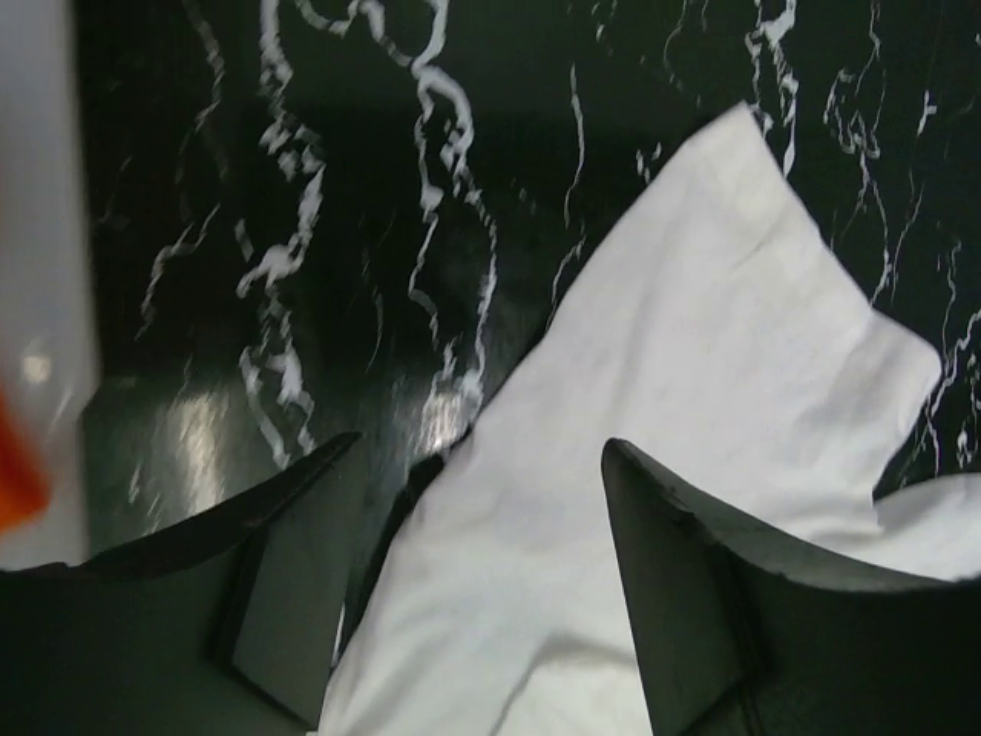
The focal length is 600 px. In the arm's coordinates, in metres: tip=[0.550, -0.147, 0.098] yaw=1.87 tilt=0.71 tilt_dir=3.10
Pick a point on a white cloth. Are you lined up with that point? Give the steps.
White cloth: pixel (713, 338)
Going straight down, the gripper lands at: (429, 385)
Error right in the image: about 0.118 m
Error up in the image: about 0.015 m
Image right, in the arm's axes = (cos(yaw), sin(yaw)) = (cos(1.87), sin(1.87)) = (-0.295, 0.956)
Image up, in the arm's axes = (-sin(yaw), cos(yaw)) = (-0.956, -0.295)
Move = error right * image right + error up * image up = 0.118 * (-0.295, 0.956) + 0.015 * (-0.956, -0.295) = (-0.049, 0.108) m
New position = tip + move = (0.550, -0.147) + (-0.049, 0.108) = (0.501, -0.039) m
Length of the move = sqrt((-0.049)^2 + 0.108^2) = 0.119 m
Lined up (within 0.02 m)? 0.119 >= 0.02, so no
